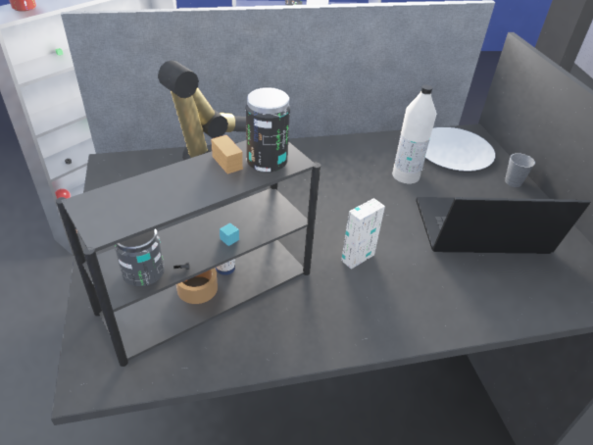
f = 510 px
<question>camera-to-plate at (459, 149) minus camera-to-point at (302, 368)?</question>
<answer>0.7 metres.</answer>
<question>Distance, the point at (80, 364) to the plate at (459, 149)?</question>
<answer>1.4 metres.</answer>
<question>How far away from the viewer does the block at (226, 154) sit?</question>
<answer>1.0 metres.</answer>
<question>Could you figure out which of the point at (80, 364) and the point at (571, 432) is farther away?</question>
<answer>The point at (571, 432).</answer>
